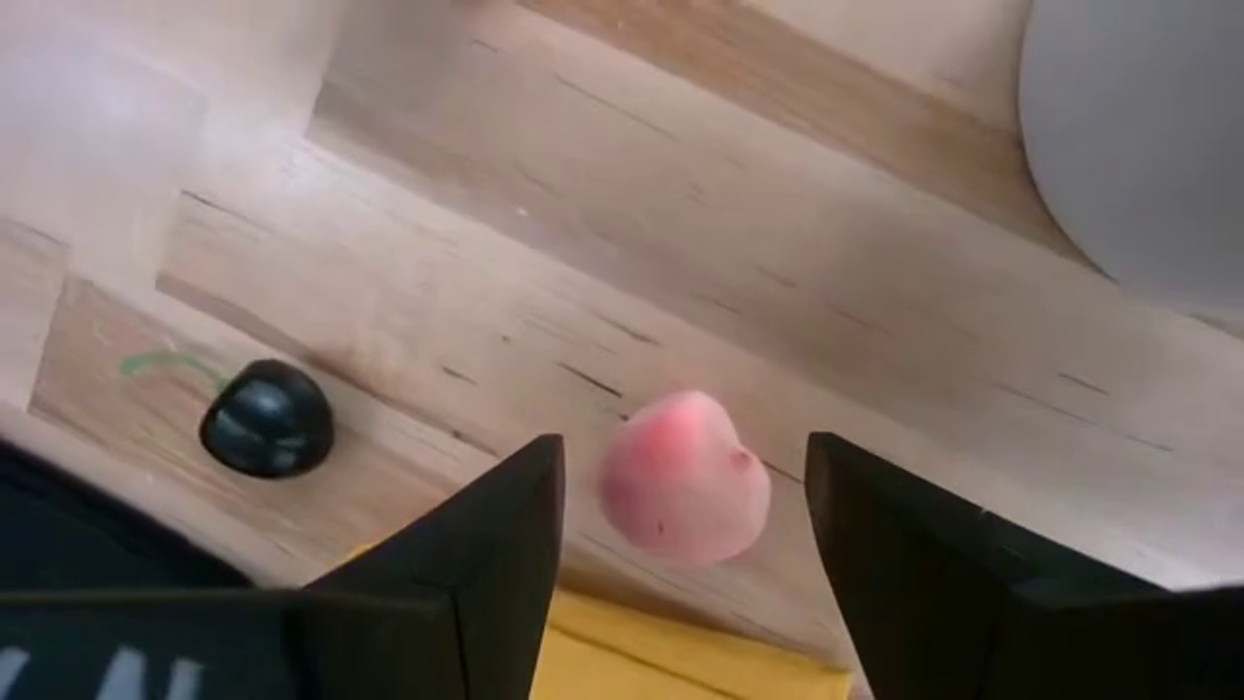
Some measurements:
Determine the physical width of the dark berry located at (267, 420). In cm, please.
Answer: 2.4
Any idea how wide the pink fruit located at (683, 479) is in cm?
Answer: 3.0
